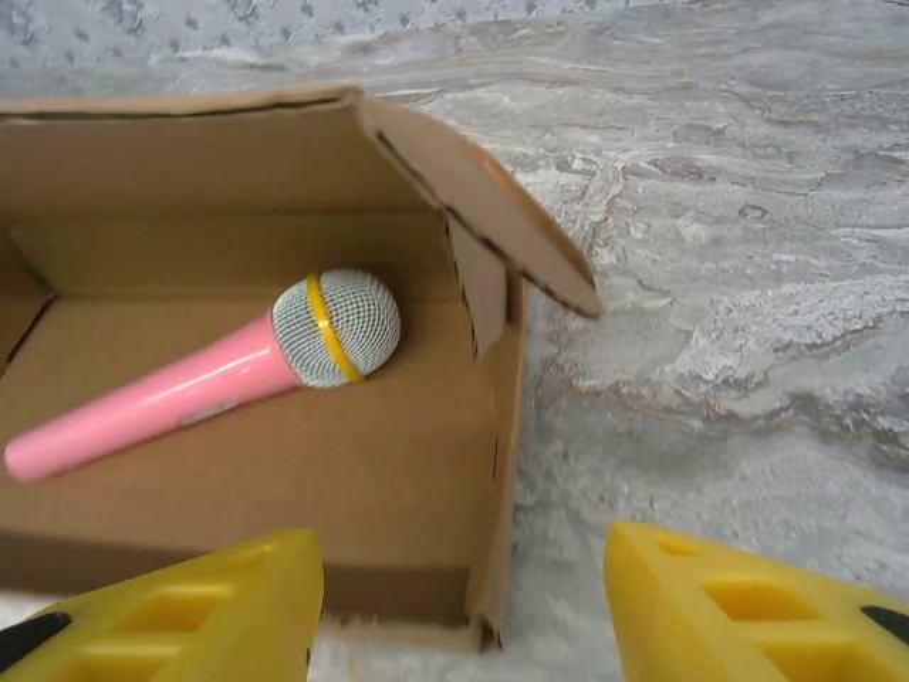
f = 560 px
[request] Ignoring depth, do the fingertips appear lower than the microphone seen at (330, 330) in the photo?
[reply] Yes.
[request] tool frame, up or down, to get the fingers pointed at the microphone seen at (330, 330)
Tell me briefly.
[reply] Shift down.
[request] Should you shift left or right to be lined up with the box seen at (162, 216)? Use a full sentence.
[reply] Relative to my fingers, the box seen at (162, 216) is on my left.
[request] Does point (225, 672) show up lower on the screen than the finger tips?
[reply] Yes.
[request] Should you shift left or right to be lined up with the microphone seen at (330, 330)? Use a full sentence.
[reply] Relative to my fingers, the microphone seen at (330, 330) is on my left.
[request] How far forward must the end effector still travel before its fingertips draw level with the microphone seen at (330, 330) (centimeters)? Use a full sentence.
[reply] The microphone seen at (330, 330) lies ahead of the gripper tips, along the gripper axis, by 13.8 centimeters.
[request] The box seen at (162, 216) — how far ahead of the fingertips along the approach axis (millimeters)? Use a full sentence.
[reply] The approach-axis offset between the TCP and the box seen at (162, 216) is 179 millimeters.
